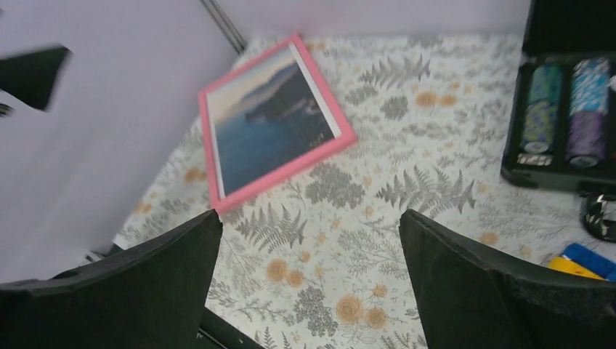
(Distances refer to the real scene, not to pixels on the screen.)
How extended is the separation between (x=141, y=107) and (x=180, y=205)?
28.8 cm

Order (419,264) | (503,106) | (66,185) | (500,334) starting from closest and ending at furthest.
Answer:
(500,334) < (419,264) < (503,106) < (66,185)

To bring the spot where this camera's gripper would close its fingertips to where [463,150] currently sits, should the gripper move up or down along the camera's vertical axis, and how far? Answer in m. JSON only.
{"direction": "up", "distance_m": 0.064}

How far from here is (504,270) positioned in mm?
76

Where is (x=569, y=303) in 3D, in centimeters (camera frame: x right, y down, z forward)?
(4.2, 2.1, 5.1)

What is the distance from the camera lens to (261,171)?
67.6 centimetres

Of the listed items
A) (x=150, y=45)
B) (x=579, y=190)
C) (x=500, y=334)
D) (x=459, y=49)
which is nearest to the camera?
(x=500, y=334)

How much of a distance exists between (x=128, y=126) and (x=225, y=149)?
0.864 ft

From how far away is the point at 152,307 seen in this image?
0.086 meters

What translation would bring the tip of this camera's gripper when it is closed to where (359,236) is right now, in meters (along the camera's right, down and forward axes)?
(0.082, 0.079, 0.373)

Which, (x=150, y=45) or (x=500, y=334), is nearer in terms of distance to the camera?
(x=500, y=334)

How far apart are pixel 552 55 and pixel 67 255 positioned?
1.056 m

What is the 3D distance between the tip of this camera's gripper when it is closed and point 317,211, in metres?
0.431

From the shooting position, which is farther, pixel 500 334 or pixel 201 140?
pixel 201 140

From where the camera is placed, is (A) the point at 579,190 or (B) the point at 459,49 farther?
(B) the point at 459,49

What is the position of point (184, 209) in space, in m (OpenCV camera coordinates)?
(-0.292, 0.073, 0.721)

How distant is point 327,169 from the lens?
24.29 inches

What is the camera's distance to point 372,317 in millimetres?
454

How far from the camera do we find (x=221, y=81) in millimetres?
915

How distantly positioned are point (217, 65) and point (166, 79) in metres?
0.179

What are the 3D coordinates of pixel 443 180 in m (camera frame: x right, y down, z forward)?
(0.217, 0.004, 0.513)

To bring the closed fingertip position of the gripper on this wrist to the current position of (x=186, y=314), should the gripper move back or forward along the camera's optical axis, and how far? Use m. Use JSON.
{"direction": "back", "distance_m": 0.041}

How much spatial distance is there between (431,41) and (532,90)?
27.8 cm

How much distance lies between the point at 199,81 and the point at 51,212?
0.500 meters

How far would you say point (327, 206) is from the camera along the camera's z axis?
0.576 meters

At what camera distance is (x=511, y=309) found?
6.6 cm

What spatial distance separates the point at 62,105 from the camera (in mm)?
667
